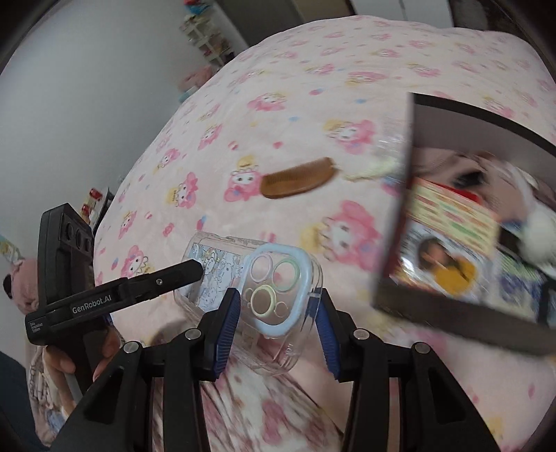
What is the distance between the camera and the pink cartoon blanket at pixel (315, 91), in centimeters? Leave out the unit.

39.7

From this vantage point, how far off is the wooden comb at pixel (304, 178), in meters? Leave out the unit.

0.308

